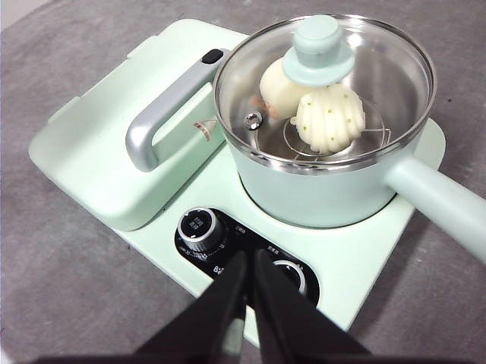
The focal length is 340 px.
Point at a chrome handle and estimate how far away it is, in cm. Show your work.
Location: (163, 117)
Opposite edges: (132, 161), (200, 58)
Apparent span = √((200 - 132)² + (161 - 58)²) = 123 px
Actual span ≈ 11.4 cm
Depth = focal length × actual span / apparent span = 340 × 11.4 / 123 = 31.5 cm
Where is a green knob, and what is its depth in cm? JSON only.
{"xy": [319, 47], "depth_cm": 21.5}
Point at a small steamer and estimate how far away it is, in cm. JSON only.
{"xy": [327, 178], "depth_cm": 22.0}
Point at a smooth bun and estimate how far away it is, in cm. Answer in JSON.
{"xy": [280, 88], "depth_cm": 29.0}
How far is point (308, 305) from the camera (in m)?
0.084
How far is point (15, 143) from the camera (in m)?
0.492
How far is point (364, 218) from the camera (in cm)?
27.9
